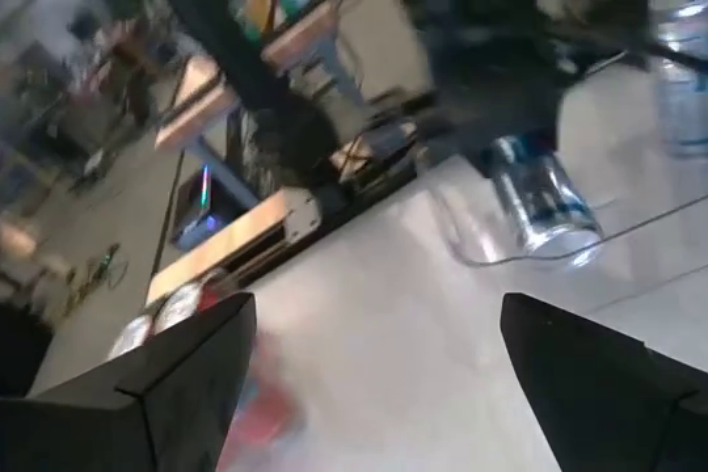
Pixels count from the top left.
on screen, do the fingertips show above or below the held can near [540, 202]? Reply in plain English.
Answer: The fingertips appear below the held can near [540, 202] in the picture.
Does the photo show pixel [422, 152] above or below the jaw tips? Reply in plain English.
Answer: In the photo, pixel [422, 152] is above the jaw tips.
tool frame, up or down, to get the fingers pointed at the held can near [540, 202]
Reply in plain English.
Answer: Move down.
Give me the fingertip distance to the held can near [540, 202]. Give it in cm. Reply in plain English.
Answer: Estimated at 23.7 centimetres.
